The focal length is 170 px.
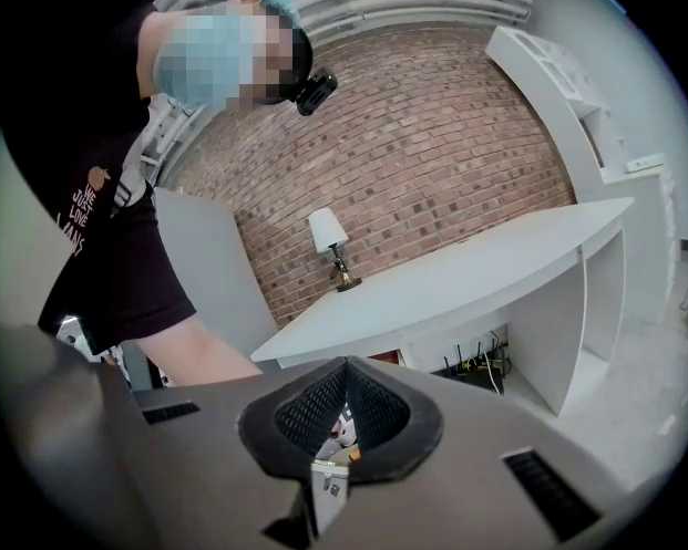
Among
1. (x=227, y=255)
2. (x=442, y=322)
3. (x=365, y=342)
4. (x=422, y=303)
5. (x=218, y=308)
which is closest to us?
(x=442, y=322)

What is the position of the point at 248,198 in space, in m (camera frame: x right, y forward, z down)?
(-0.639, 0.966, -0.512)

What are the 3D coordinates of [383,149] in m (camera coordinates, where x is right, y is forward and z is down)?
(0.215, 0.756, -0.674)

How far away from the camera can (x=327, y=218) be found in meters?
0.732

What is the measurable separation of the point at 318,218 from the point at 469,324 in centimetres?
92.3

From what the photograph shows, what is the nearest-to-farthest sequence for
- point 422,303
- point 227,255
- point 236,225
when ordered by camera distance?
point 422,303, point 227,255, point 236,225

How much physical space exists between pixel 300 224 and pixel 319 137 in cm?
53.9

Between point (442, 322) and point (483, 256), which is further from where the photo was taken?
point (483, 256)

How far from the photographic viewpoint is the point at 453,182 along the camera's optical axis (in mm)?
709

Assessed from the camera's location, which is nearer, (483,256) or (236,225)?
(483,256)

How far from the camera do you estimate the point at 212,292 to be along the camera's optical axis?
2.130 ft

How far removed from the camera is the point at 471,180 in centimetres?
68.5

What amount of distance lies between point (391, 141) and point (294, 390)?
1.068m

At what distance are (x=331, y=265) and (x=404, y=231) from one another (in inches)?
16.95

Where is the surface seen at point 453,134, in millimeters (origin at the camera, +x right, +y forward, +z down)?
(611, 654, -783)

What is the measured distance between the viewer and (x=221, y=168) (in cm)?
98.0

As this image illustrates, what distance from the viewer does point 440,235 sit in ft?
2.531

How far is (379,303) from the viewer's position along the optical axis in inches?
16.36

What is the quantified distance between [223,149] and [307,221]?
3.348 feet

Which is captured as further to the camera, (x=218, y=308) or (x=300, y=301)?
(x=300, y=301)

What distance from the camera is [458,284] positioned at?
302mm

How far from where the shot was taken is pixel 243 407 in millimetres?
45

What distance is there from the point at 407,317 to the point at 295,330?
0.337 meters
